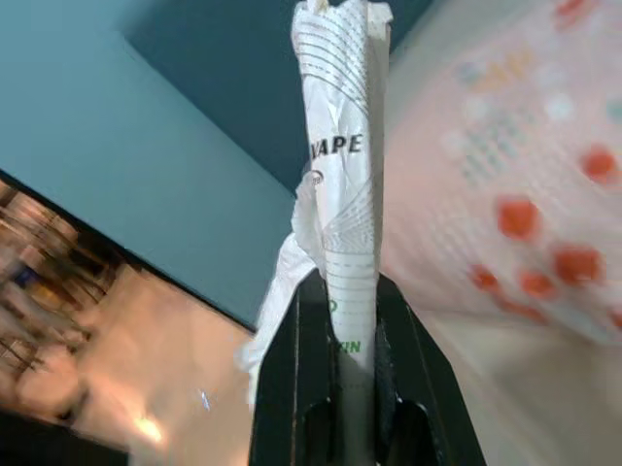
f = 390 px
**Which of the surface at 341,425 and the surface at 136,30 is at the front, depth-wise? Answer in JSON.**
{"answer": "surface at 341,425"}

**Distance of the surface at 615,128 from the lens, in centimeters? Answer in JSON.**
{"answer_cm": 22.5}

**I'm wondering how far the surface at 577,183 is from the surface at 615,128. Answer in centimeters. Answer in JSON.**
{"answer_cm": 3.5}

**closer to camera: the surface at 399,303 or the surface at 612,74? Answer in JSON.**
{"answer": "surface at 399,303"}

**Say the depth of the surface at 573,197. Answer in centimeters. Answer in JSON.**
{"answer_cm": 23.9}

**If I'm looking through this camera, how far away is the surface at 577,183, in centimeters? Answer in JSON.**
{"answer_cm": 23.7}

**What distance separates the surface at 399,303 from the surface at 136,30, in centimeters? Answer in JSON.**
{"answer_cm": 97.2}

